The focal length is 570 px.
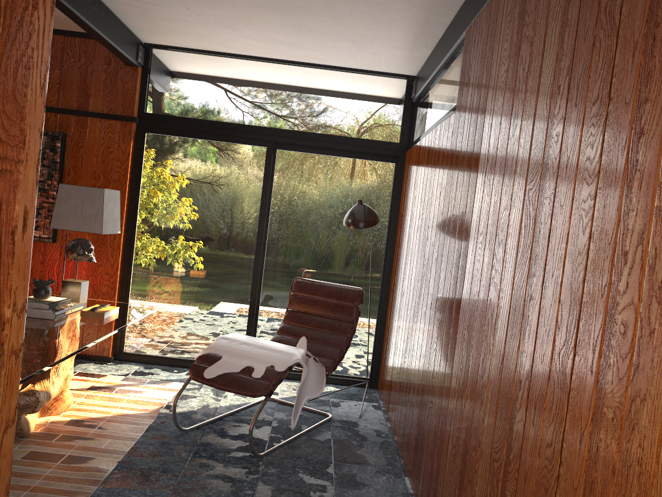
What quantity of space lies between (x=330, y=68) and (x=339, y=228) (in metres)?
1.29

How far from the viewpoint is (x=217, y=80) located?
15.2ft

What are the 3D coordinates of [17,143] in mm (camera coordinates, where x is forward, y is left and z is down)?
(905, 495, -166)

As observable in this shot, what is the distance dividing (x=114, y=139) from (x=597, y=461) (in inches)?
168

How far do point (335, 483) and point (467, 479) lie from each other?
1.06 metres

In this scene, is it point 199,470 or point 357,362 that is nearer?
point 199,470

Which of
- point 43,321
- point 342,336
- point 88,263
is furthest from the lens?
point 88,263

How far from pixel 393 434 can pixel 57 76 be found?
12.2ft

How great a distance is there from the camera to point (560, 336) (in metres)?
1.43

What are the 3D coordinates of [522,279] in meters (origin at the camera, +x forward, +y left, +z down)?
(1.73, -0.58, 0.09)

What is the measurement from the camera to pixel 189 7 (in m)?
3.66

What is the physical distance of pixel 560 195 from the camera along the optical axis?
153 cm

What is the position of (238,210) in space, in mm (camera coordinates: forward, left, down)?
(4671, 756, -308)

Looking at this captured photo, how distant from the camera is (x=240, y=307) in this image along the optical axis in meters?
4.71

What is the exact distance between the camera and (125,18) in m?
4.03

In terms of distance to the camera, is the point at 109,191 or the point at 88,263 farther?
the point at 88,263

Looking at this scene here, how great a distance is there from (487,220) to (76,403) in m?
2.84

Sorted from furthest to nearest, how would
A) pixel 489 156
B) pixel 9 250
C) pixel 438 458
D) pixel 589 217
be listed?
pixel 438 458 > pixel 489 156 > pixel 589 217 > pixel 9 250

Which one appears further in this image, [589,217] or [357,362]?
[357,362]

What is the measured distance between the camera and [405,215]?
14.2 ft

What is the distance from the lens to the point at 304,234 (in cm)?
474

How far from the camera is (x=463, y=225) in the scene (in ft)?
8.31

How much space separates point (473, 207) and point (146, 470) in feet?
6.61
